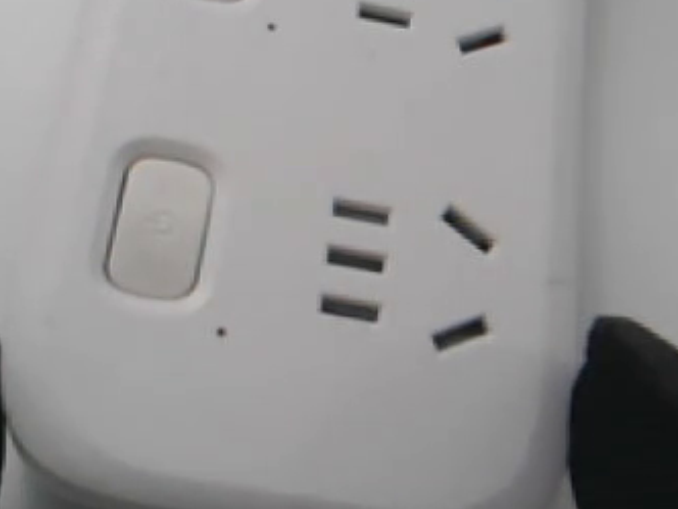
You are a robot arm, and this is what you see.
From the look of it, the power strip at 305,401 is 0.121m from the camera.
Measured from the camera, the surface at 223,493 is 0.116m away.
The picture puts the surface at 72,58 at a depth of 0.128m.
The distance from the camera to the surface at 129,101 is 0.126m.
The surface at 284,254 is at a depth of 0.125m.
